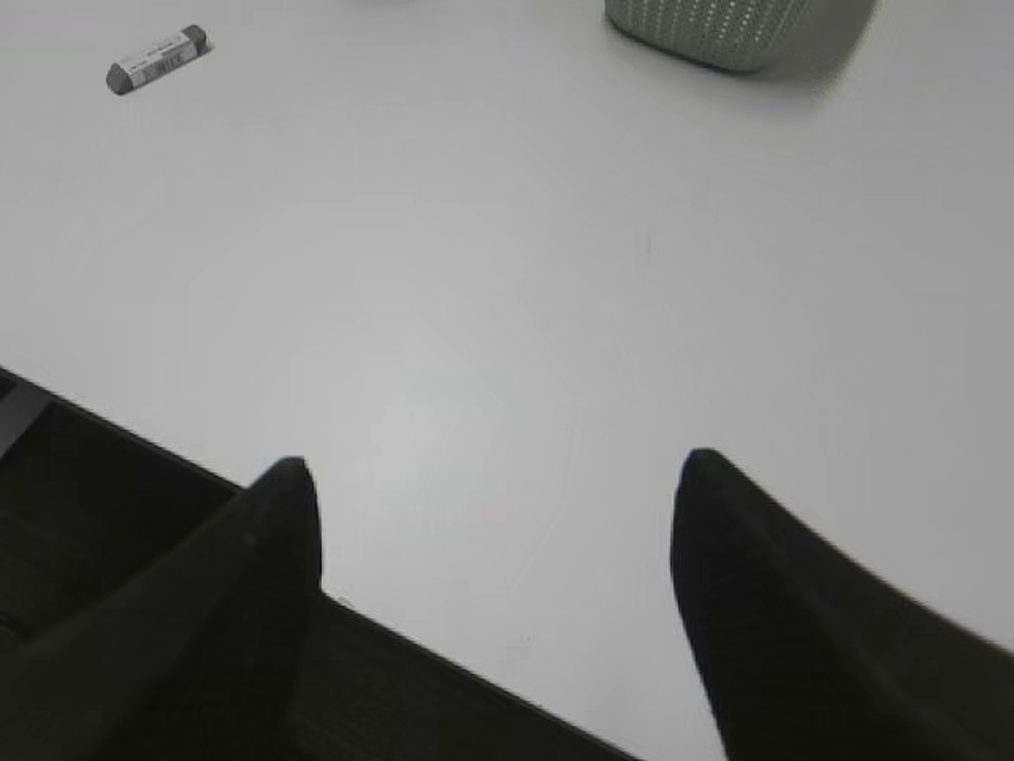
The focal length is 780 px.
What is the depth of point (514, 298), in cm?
40.4
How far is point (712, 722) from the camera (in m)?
0.307
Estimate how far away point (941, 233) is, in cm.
43.9
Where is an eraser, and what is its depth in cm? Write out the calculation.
Location: (157, 59)
Opposite edges: (107, 86), (205, 34)
Apparent size = sqrt((205 - 107)^2 + (86 - 34)^2) = 111 px
True size ≈ 6.6 cm
Depth = focal length * true size / apparent size = 780 * 6.6 / 111 = 46.4 cm
